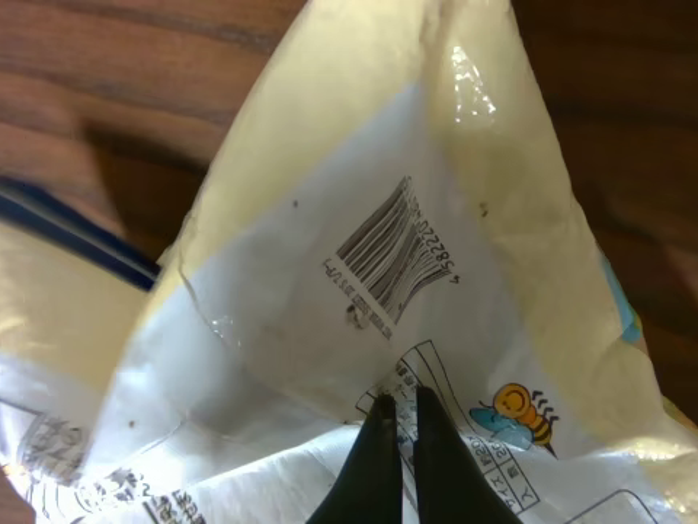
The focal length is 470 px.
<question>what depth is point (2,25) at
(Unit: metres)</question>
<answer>0.111 m or so.</answer>
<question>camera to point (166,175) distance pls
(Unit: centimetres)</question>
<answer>Roughly 11.4 cm from the viewpoint.</answer>
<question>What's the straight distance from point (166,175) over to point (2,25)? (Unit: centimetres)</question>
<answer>Close to 4.7 cm.</answer>
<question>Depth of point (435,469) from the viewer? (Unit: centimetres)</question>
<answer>Around 6.3 cm.</answer>
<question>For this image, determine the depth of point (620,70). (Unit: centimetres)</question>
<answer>Estimated at 9.3 cm.</answer>
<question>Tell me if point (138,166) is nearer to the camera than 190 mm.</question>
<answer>yes</answer>
